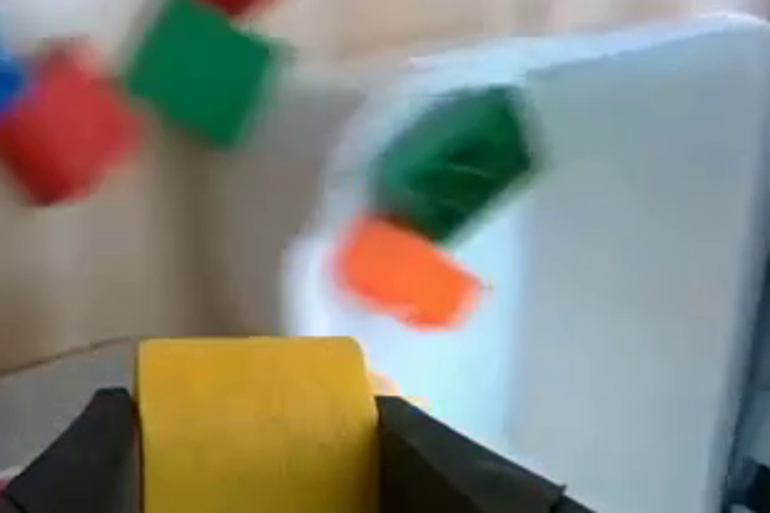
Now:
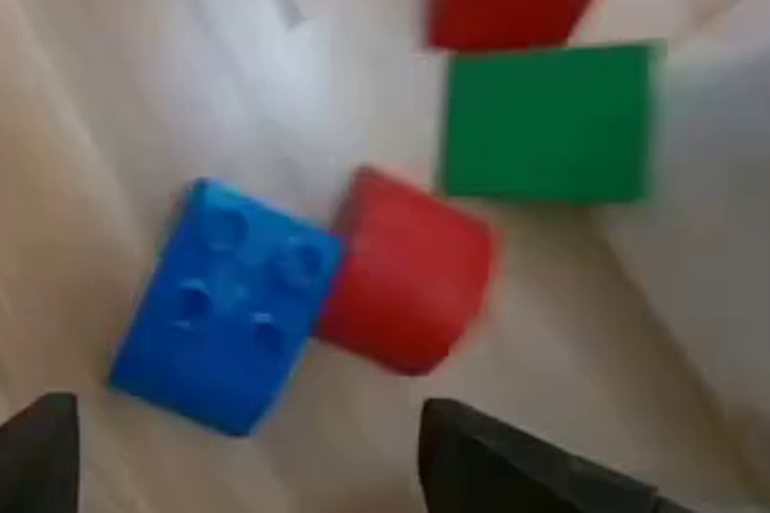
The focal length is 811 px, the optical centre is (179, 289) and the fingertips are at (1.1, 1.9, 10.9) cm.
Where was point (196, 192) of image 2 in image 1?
out of view
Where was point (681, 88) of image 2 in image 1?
[288, 92]
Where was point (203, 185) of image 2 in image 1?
out of view
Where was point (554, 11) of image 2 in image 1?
out of view
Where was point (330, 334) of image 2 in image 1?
out of view
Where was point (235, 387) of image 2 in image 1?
out of view
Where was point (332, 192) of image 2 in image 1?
[39, 42]
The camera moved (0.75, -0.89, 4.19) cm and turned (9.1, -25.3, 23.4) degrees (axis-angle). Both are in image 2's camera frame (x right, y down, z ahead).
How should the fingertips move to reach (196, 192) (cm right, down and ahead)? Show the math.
Same point in image 1: out of view, so can't triangulate
Depth by eye ≈ 15.8 cm
Right of the camera = (x - centre x) · depth / focal length = (196 - 179) · 15.8 / 811 = 0.3 cm
Down from the camera = (y - centre y) · depth / focal length = (192 - 289) · 15.8 / 811 = -1.9 cm
From the fingertips = (right, down, depth) - fingertips = (0.3, -1.9, 15.8) - (1.1, 1.9, 10.9) = (-0.8, -3.8, 4.9) cm
Between the fingers? no
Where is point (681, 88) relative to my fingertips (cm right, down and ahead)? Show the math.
Same point in image 1: (288, 92)
Lens distortion: too large to triangulate
Depth by eye ≈ 15.0 cm
Right of the camera = (x - centre x) · depth / focal length = (681 - 179) · 15.0 / 811 = 9.3 cm
Down from the camera = (y - centre y) · depth / focal length = (88 - 289) · 15.0 / 811 = -3.7 cm
From the fingertips = (right, down, depth) - fingertips = (9.3, -3.7, 15.0) - (1.1, 1.9, 10.9) = (8.2, -5.6, 4.1) cm
Between the fingers? no
